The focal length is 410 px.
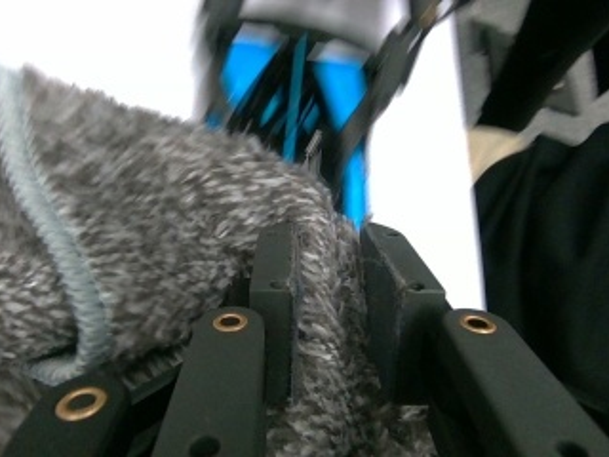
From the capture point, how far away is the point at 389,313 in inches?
3.23

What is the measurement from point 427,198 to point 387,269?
103 mm

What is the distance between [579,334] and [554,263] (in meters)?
0.044

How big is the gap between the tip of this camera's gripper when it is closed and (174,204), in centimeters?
5.0

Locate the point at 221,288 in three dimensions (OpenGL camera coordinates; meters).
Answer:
(-0.021, -0.015, -0.104)

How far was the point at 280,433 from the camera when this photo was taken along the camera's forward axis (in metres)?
0.079

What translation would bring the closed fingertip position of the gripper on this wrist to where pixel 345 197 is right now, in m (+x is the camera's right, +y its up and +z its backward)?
(0.007, 0.018, -0.023)

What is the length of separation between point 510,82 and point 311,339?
0.463 m

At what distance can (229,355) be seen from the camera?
63 mm

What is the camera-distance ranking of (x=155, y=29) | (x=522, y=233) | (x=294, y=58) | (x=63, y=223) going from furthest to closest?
1. (x=522, y=233)
2. (x=155, y=29)
3. (x=294, y=58)
4. (x=63, y=223)

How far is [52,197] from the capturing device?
115 mm

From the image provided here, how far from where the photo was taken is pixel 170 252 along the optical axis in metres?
0.112

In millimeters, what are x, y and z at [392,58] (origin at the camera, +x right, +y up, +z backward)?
(35, 67, -164)

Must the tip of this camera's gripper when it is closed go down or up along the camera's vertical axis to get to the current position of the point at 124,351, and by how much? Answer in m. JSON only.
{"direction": "down", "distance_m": 0.021}

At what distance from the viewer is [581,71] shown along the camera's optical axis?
4.388 ft

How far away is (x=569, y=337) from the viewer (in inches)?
8.62

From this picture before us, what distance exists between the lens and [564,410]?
52mm

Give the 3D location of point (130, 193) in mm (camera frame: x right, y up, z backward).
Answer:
(-54, 11, -125)

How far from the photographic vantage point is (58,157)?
130 millimetres

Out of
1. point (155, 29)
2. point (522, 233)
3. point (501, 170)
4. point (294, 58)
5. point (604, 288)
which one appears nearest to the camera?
point (294, 58)

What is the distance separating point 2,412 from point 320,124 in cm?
12.7

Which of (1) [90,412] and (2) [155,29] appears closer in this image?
(1) [90,412]

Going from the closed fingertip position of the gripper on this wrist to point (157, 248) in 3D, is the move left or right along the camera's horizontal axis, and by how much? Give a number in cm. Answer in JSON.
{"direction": "left", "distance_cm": 4.7}

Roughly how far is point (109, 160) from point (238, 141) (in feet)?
0.144

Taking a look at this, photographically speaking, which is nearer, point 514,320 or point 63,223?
point 63,223

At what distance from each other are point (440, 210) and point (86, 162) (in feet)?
0.455

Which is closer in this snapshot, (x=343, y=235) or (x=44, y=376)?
(x=44, y=376)
